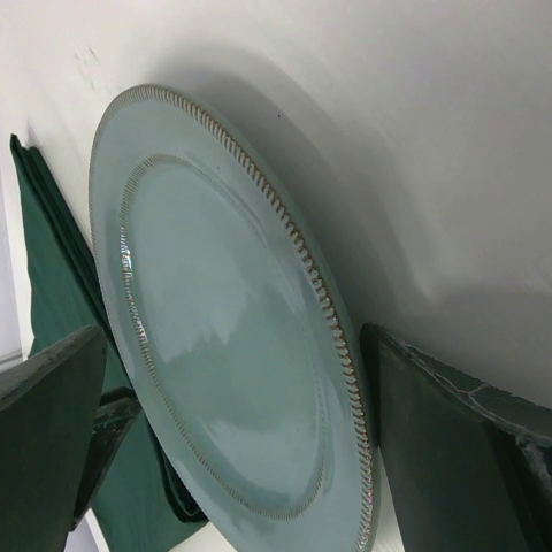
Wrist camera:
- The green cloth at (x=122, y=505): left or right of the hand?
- From what I can see, left.
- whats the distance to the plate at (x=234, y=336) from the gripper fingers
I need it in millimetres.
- approx 58 mm
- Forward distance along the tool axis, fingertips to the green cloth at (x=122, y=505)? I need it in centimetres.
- Looks like 6.2 cm.
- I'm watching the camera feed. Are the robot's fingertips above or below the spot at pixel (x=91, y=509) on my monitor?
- In the 2D image, the robot's fingertips are above the spot at pixel (x=91, y=509).
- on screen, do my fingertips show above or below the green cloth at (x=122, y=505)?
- The fingertips appear above the green cloth at (x=122, y=505) in the image.
